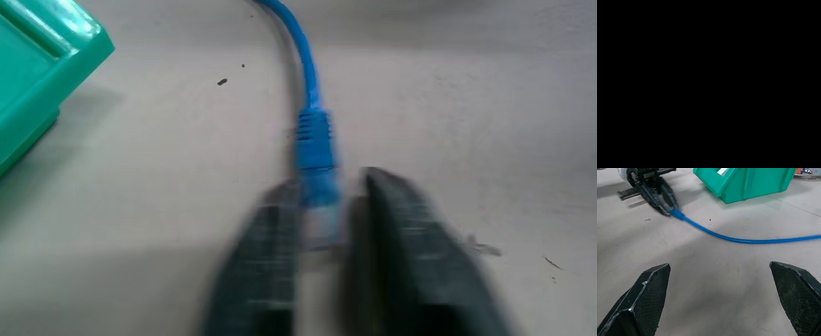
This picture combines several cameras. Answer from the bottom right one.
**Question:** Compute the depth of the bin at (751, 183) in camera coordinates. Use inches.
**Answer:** 8.8

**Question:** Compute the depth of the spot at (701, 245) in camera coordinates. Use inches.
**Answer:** 6.6

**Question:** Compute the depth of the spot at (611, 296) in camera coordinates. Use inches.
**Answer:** 4.9

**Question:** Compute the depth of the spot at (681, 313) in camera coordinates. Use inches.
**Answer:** 4.3

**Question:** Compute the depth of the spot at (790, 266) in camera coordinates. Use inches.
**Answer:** 3.3

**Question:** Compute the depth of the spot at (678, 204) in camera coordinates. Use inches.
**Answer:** 9.3

